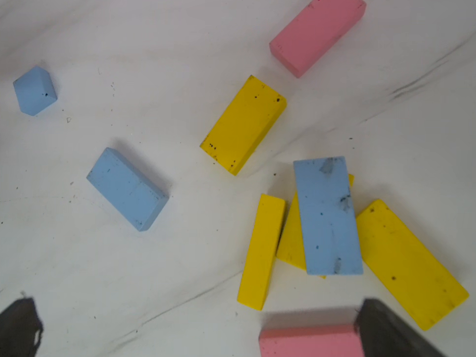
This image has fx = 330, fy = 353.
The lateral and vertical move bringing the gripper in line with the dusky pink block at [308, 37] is 77 mm to the right and 43 mm up.
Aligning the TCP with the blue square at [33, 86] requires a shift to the left.
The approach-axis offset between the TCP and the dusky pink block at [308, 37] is 168 mm.
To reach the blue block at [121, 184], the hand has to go left.
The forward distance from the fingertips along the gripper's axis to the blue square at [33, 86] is 215 mm.
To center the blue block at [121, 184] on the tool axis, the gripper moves 56 mm to the left and 53 mm down.
